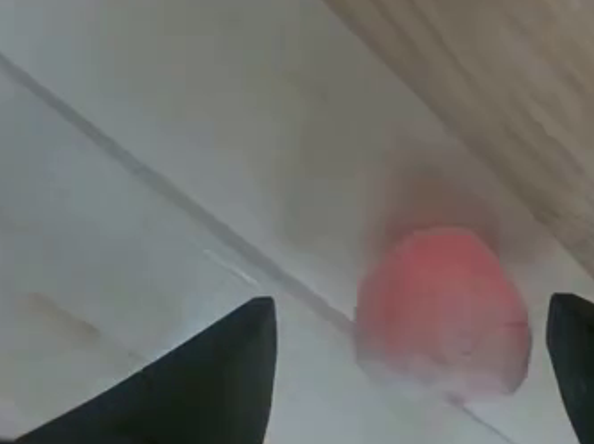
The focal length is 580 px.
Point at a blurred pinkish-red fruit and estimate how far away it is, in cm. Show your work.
Pixel: (445, 312)
Endpoints: (355, 313), (527, 313)
Span in pixels = 527 - 355 = 172 px
Physical span ≈ 3.1 cm
Depth = focal length * physical span / span in pixels = 580 * 3.1 / 172 = 10.5 cm
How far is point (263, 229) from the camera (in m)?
0.114
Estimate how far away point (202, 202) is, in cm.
11.1
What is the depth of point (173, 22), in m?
0.092
